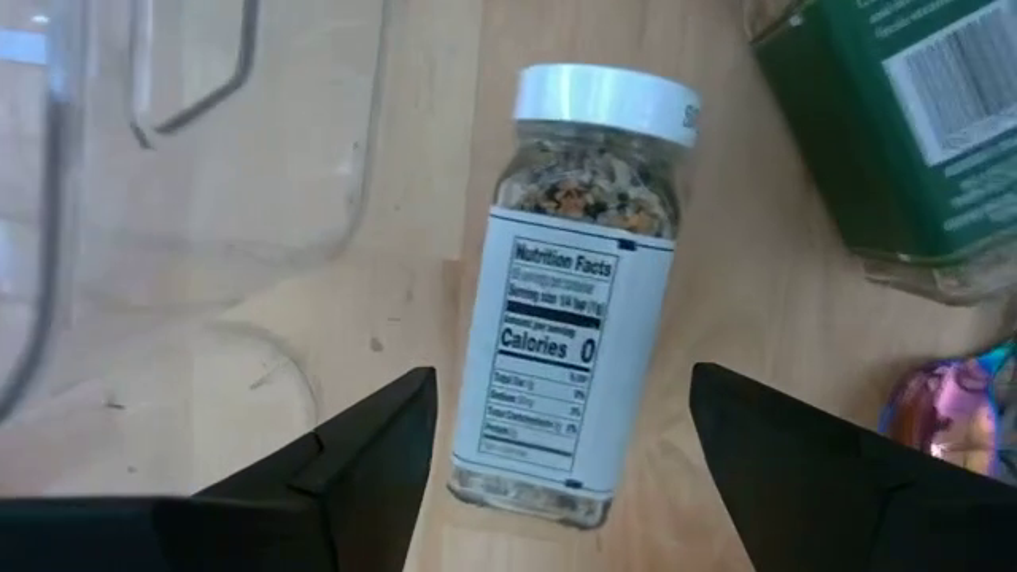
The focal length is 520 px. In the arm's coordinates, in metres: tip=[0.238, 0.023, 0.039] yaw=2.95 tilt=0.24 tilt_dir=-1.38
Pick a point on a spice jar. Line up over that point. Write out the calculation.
Spice jar: pixel (571, 302)
Going straight down, the gripper lands at: (560, 376)
Offset right in the image ≈ 0.003 m
Offset up in the image ≈ 0.017 m
Image right, in the arm's axes = (cos(yaw), sin(yaw)) = (cos(2.95), sin(2.95)) = (-0.982, 0.190)
Image up, in the arm's axes = (-sin(yaw), cos(yaw)) = (-0.190, -0.982)
Move = offset right × image right + offset up × image up = 0.003 × (-0.982, 0.190) + 0.017 × (-0.190, -0.982) = (-0.006, -0.016) m
Goal = tip + move = (0.238, 0.023) + (-0.006, -0.016) = (0.232, 0.007) m
Length of the move = √((-0.006)² + (-0.016)²) = 0.017 m
Lined up before moving (within 0.02 m)? 0.017 < 0.02, so yes
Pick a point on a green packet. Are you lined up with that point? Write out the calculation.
Green packet: pixel (890, 127)
Going straight down, the gripper lands at: (560, 376)
Offset right in the image ≈ 0.065 m
Offset up in the image ≈ 0.051 m
Image right, in the arm's axes = (cos(yaw), sin(yaw)) = (cos(2.95), sin(2.95)) = (-0.982, 0.190)
Image up, in the arm's axes = (-sin(yaw), cos(yaw)) = (-0.190, -0.982)
Move = offset right × image right + offset up × image up = 0.065 × (-0.982, 0.190) + 0.051 × (-0.190, -0.982) = (-0.074, -0.038) m
Goal = tip + move = (0.238, 0.023) + (-0.074, -0.038) = (0.164, -0.015) m
Length of the move = √((-0.074)² + (-0.038)²) = 0.083 m
Lined up (within 0.02 m)? 0.083 ≥ 0.02, so no
